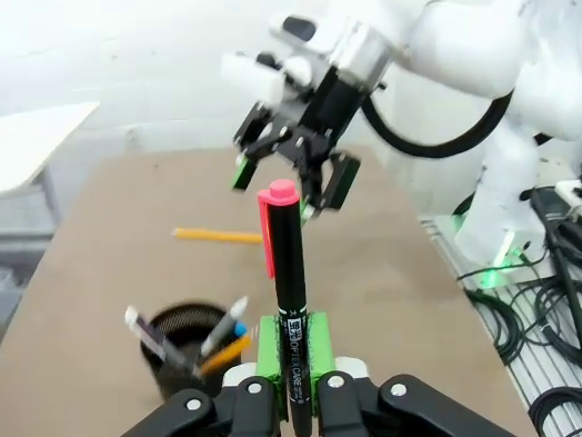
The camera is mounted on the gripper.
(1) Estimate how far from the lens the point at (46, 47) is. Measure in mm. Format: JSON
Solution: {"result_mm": 1534}
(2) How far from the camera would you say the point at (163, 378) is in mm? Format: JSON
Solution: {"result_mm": 290}
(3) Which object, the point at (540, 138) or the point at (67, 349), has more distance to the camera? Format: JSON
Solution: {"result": "point at (540, 138)"}
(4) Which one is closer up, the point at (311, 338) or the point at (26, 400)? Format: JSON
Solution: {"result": "point at (311, 338)"}
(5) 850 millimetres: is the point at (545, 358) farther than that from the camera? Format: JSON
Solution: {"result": false}
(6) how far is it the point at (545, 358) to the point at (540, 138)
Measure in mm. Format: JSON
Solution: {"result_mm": 401}
